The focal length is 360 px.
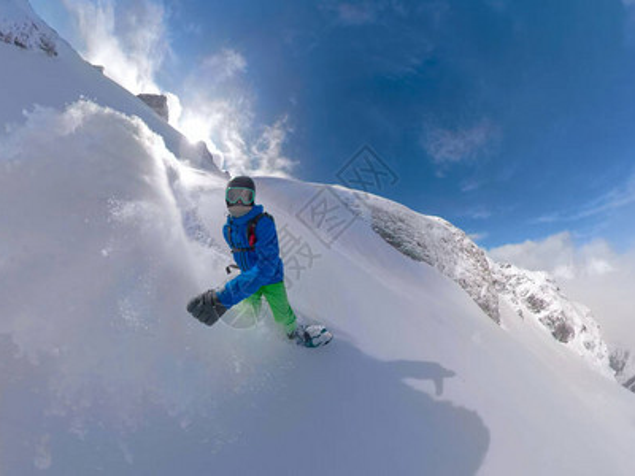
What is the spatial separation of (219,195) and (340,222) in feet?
19.2

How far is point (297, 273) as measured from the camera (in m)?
6.26

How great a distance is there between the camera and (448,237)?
18072mm

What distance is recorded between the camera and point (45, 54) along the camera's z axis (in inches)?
716

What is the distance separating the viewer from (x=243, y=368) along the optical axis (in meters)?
3.33

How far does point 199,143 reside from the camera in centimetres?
3127

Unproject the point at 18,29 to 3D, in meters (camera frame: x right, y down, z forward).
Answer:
(-14.23, -9.90, 16.83)

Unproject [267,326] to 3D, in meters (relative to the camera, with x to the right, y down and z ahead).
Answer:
(-0.57, 1.00, 4.08)

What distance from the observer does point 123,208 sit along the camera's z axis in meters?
4.25

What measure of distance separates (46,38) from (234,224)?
23022 mm

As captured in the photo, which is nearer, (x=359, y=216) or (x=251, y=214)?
(x=251, y=214)

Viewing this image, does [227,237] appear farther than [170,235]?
No

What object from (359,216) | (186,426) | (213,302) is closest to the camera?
(186,426)

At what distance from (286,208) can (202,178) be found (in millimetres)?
2767

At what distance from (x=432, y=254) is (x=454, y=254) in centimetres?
215

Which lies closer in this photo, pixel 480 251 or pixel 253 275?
pixel 253 275

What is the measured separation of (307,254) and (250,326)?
3.50 meters

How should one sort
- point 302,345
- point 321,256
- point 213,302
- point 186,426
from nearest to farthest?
point 186,426 → point 213,302 → point 302,345 → point 321,256

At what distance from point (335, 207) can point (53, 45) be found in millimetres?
18555

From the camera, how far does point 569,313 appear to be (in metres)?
73.5

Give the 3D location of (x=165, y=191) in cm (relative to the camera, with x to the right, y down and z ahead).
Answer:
(-234, -72, 552)

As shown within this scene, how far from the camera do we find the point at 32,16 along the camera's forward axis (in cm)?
2016

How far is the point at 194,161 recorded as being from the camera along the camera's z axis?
949 inches
